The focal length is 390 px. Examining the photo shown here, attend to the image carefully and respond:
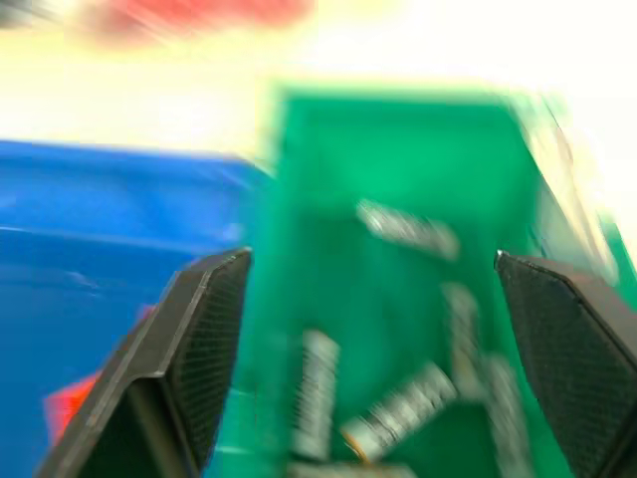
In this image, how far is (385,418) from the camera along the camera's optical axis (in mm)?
160

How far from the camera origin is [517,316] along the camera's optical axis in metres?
0.089

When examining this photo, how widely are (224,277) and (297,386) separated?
10.2 cm

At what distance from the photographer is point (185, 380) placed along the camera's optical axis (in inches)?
2.38

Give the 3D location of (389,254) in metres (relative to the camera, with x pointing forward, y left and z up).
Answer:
(0.196, -0.038, -0.008)

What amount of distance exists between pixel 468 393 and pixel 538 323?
0.099 metres

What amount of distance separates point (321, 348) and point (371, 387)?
2.7cm

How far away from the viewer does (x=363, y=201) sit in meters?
0.204

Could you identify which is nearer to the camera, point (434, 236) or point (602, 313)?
point (602, 313)

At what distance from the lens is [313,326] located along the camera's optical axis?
0.178 metres

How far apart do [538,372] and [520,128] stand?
0.132 meters

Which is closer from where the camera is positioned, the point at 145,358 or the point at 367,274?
the point at 145,358

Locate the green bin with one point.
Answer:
(399,130)

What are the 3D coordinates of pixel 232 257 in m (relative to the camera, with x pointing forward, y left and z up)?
(0.085, 0.017, -0.004)

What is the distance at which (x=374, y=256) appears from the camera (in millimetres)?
196

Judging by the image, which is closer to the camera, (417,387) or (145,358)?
(145,358)

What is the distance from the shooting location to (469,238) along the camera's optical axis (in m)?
0.196

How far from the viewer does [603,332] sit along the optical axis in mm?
62
